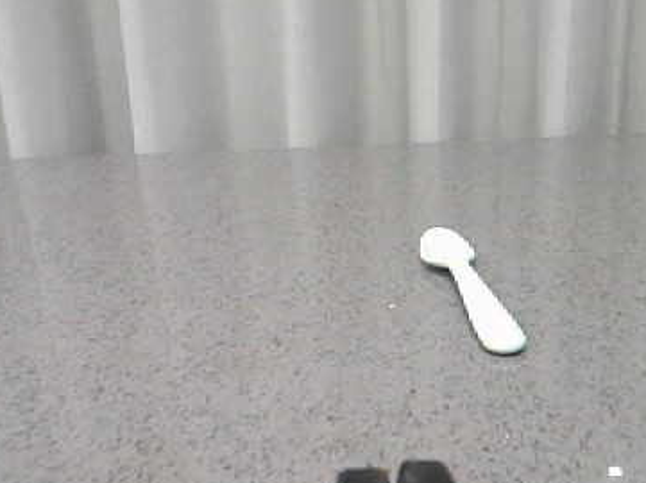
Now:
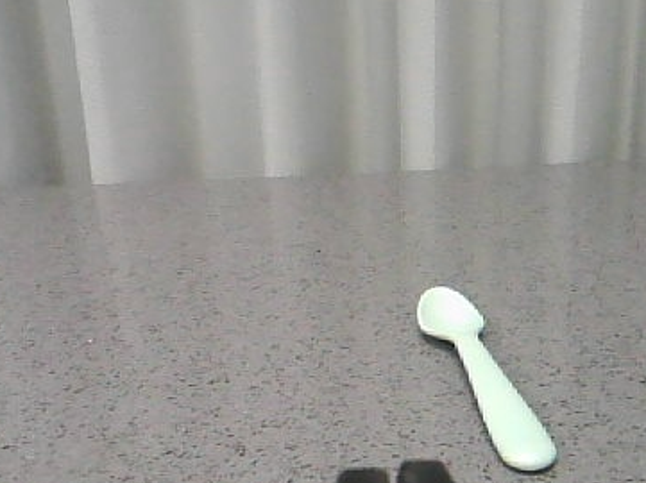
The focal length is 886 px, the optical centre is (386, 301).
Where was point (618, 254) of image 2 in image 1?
[594, 208]
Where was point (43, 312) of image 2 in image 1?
[106, 249]
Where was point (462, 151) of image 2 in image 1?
[464, 127]
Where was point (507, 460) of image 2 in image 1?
[487, 347]
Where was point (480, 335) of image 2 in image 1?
[471, 264]
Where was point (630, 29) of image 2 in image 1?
[616, 17]
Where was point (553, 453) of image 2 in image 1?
[524, 342]
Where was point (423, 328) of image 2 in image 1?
[424, 259]
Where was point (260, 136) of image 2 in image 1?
[283, 113]
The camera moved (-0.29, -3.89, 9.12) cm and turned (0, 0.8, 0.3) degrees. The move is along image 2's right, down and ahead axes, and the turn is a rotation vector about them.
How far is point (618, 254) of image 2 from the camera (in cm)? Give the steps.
Same point in image 1: (594, 208)
Lens distortion: small
With the camera's turn undone = (594, 208) rotated by (0, -0.8, -0.3) degrees = (581, 207)
Disparity in y = 207 - 254 = -47 px
Pixels from centre = 207 - 301 = -94 px
Depth = (focal length · move down - pixels from centre · move ahead) / disparity = (886 · (-3.89) - (-94) · 9.12) / (-47) = (-3446.54 - (-857.28)) / (-47) = -2589.26 / (-47) = 55.1 cm
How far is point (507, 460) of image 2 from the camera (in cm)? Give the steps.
Same point in image 1: (487, 347)
Lens distortion: small
With the camera's turn undone = (487, 347) rotated by (0, -0.8, -0.3) degrees = (475, 346)
Disparity in y = 346 - 460 = -114 px
Pixels from centre = 346 - 301 = 45 px
Depth = (focal length · move down - pixels from centre · move ahead) / disparity = (886 · (-3.89) - 45 · 9.12) / (-114) = (-3446.54 - 410.4) / (-114) = -3856.94 / (-114) = 33.8 cm
